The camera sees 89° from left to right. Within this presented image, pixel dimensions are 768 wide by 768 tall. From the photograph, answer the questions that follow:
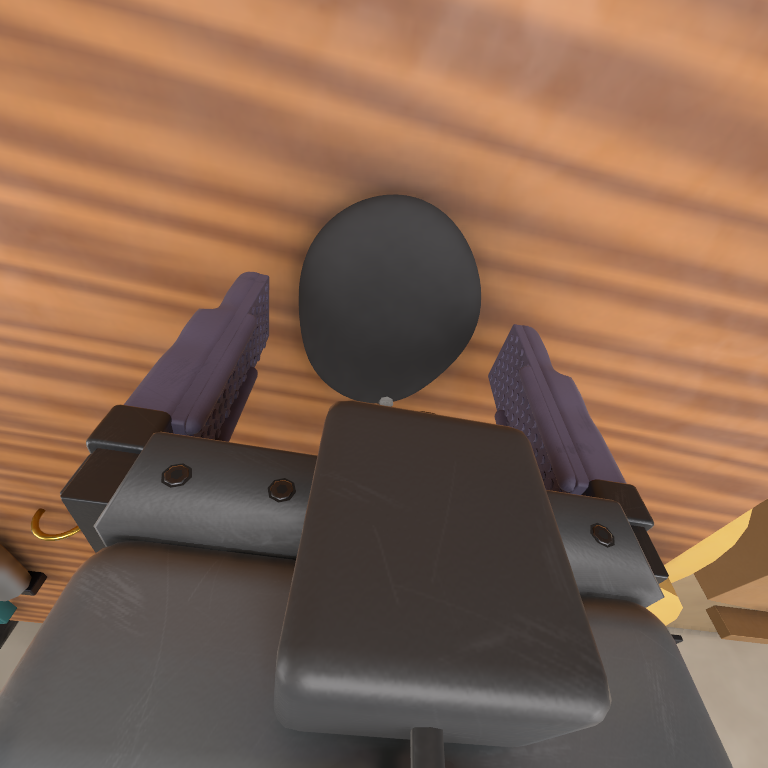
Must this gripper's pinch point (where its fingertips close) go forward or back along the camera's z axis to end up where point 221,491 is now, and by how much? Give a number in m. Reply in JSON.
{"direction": "back", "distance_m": 0.092}

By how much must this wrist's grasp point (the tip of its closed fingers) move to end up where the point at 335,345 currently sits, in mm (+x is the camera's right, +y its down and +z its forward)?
(-26, 3, 39)

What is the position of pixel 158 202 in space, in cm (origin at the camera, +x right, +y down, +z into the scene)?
(-10.5, -8.4, 17.9)

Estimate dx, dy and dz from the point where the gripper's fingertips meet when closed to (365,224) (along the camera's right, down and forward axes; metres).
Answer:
(-0.009, -0.041, -0.004)

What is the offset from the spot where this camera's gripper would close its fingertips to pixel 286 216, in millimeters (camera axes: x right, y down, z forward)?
(-48, -57, 25)

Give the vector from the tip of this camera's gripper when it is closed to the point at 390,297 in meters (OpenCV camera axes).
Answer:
(0.001, -0.015, 0.010)

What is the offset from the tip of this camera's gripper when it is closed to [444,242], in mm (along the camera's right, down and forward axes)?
(22, -34, -3)

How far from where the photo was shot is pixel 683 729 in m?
0.052

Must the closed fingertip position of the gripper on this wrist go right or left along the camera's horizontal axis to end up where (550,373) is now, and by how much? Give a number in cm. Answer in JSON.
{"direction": "right", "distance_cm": 5.4}

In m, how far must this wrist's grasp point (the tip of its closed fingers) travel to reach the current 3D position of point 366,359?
0.043

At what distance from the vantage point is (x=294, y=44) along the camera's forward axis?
0.462 ft

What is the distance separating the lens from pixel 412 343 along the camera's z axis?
184 mm

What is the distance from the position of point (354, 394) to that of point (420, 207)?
0.371 feet

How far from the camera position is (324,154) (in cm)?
16.4

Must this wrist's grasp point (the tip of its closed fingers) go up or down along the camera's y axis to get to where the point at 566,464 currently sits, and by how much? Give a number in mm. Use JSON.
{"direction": "down", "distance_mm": 43}

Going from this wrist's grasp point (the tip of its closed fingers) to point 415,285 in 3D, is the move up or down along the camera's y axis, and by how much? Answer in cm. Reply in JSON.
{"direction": "up", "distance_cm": 1.9}

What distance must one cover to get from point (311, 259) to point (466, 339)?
8.2 centimetres

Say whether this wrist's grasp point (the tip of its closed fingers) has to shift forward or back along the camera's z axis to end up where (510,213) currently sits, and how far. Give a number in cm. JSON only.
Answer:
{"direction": "forward", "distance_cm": 2.0}

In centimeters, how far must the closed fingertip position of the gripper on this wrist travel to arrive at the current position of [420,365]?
4.5

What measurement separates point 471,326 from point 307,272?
8.0cm
